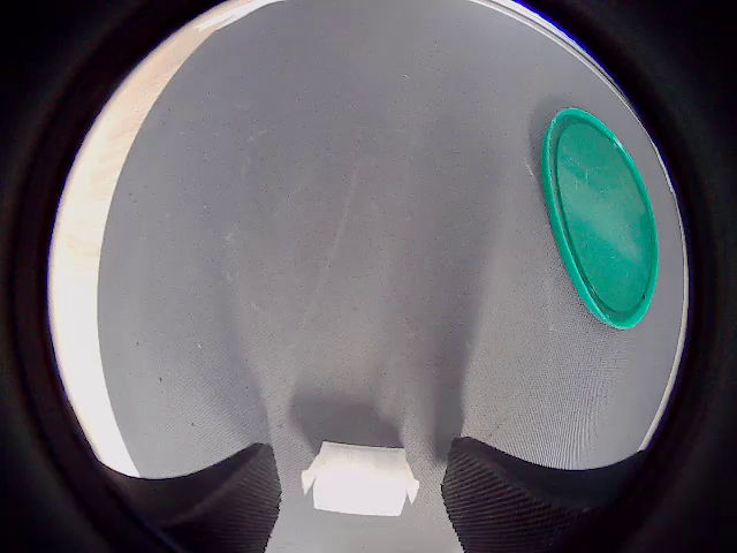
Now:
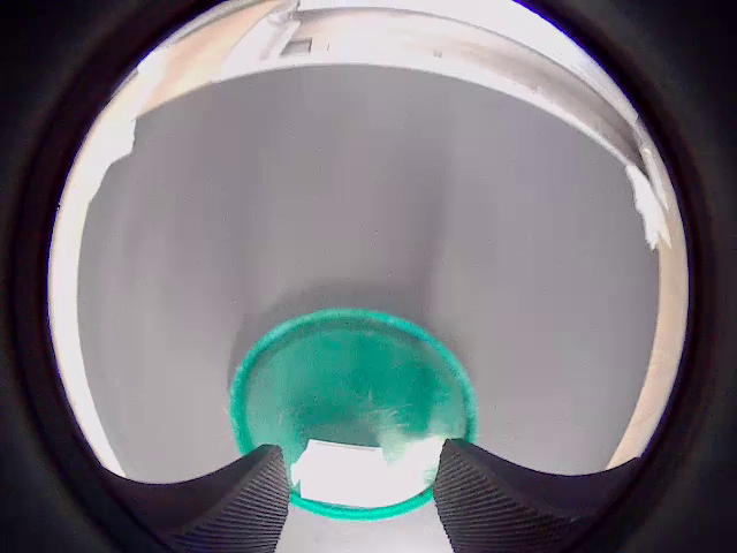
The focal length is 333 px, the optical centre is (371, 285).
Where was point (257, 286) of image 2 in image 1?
[544, 88]
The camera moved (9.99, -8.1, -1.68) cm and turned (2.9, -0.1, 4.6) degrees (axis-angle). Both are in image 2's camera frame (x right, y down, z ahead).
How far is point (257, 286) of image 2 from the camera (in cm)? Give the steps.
Same point in image 1: (544, 88)
Lens distortion: too large to triangulate
Depth by eye ≈ 10.0 cm
